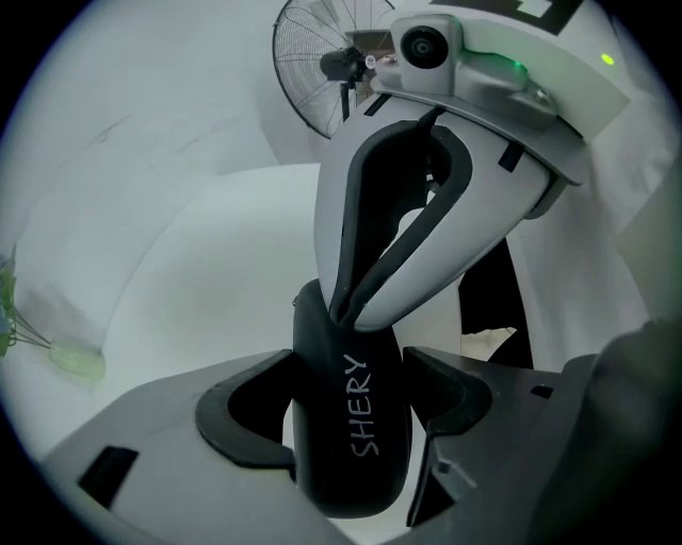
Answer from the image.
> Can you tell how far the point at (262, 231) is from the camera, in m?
0.216 m
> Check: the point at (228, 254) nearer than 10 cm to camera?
no
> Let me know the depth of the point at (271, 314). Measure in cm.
15.1 cm
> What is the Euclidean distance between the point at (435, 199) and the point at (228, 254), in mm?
245 mm
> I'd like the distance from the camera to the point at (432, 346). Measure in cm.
11.9 cm
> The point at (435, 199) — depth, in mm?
65 mm
